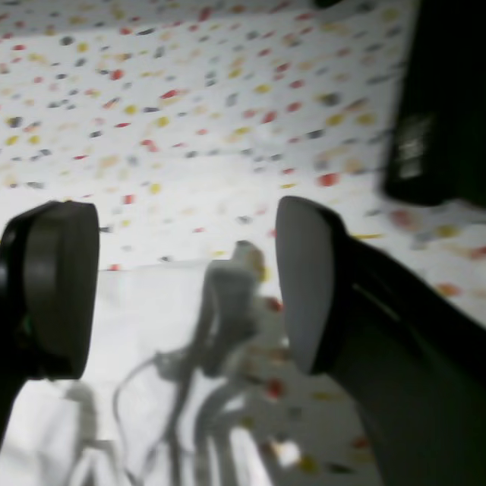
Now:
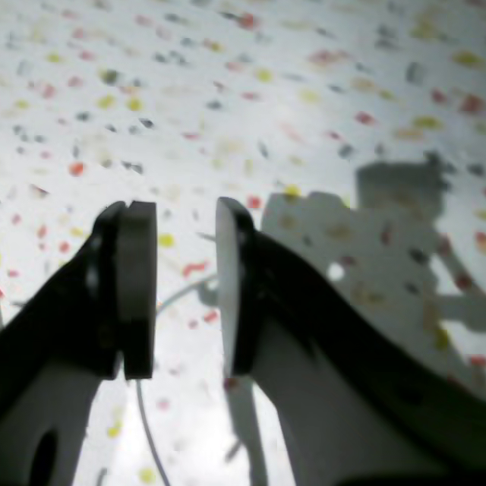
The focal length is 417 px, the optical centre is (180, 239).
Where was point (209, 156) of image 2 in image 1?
[94, 170]
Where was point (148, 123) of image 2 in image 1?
[46, 152]
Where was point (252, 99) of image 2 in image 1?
[123, 128]
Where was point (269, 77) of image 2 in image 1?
[134, 111]
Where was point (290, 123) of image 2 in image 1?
[151, 141]
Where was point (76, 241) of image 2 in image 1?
out of view
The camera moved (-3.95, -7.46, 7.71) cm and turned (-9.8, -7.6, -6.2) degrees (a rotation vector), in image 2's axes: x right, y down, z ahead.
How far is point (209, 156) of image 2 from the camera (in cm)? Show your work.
In image 1: (94, 170)
Lens distortion: small
With the camera's turn undone = (94, 170) rotated by (9.8, 7.6, 6.2) degrees = (160, 89)
Parallax in y = 89 - 156 = -67 px
Pixels from centre = 89 - 239 = -150 px
Depth = (focal length × move down - pixels from centre × move ahead) / parallax = (417 × (-7.46) - (-150) × 7.71) / (-67) = (-3110.82 - (-1156.5)) / (-67) = -1954.32 / (-67) = 29.2 cm
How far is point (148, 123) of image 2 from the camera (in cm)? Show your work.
In image 1: (46, 152)
Lens distortion: small
With the camera's turn undone = (46, 152) rotated by (9.8, 7.6, 6.2) degrees = (114, 67)
Parallax in y = 67 - 123 = -56 px
Pixels from centre = 67 - 239 = -172 px
Depth = (focal length × move down - pixels from centre × move ahead) / parallax = (417 × (-7.46) - (-172) × 7.71) / (-56) = (-3110.82 - (-1326.12)) / (-56) = -1784.7 / (-56) = 31.9 cm
